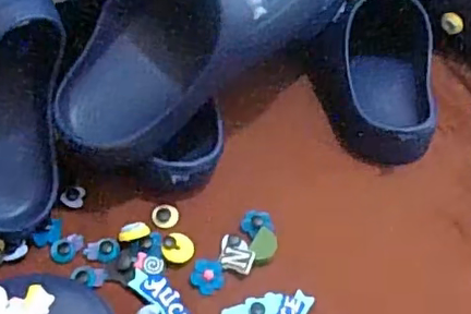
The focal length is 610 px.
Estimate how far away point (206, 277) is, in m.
0.45
